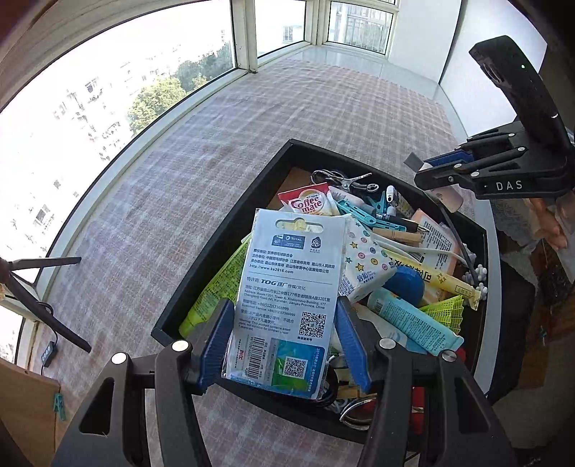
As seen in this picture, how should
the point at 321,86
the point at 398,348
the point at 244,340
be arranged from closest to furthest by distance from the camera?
the point at 398,348, the point at 244,340, the point at 321,86

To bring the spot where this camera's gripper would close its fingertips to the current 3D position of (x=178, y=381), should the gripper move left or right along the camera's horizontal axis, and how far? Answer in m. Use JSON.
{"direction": "left", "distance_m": 0.033}

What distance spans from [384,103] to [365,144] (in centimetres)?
26.3

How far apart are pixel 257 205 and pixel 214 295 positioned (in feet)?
0.411

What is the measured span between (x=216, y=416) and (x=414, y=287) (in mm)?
249

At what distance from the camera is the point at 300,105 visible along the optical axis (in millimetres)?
451

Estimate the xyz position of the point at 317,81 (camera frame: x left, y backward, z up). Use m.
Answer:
(-0.100, -0.536, 0.494)

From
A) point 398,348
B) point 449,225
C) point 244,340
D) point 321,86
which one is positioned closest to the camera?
point 398,348

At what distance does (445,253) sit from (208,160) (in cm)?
39.0

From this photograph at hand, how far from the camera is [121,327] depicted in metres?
0.219

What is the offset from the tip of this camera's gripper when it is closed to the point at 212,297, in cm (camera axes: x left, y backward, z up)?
(7.3, -8.4, -2.0)

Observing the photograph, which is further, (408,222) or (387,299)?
(408,222)

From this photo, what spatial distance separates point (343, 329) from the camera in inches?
3.91

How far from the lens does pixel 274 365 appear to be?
104 millimetres

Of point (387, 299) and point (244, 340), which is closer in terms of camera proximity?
point (244, 340)

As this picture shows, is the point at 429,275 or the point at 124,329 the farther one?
the point at 124,329

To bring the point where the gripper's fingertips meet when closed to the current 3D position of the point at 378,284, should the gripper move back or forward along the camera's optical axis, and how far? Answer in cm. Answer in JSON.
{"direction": "forward", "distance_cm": 3.5}

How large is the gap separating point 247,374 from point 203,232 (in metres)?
0.220

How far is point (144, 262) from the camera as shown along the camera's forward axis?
0.865 ft

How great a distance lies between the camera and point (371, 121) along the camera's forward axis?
1.401 feet

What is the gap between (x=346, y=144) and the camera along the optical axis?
0.377m

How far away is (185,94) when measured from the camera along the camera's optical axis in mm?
448

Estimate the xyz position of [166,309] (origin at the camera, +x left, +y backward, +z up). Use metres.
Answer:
(0.117, -0.192, -0.066)

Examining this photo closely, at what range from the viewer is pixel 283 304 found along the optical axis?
0.375 feet

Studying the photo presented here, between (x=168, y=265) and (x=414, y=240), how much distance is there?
0.303 metres

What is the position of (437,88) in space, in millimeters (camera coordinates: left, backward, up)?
(-756, -684, 764)

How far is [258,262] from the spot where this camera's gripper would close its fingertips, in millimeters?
29
